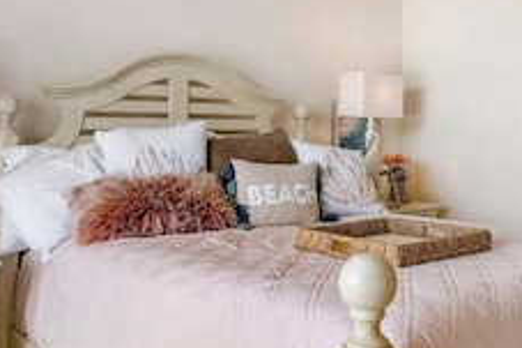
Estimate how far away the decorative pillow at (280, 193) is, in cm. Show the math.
Edge pixels: (235, 193), (318, 193)
True size ≈ 35.9 cm
Size in the image = 318 - 235 = 83 px
Focal length ≈ 650 px
Depth = focal length · true size / size in the image = 650 · 35.9 / 83 = 281.1 cm
